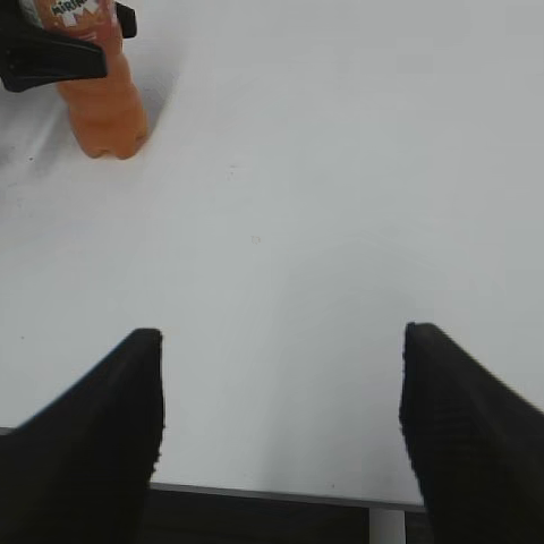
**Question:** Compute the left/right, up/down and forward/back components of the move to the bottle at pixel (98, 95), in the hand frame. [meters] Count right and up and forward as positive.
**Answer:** [-0.142, 0.002, 0.357]

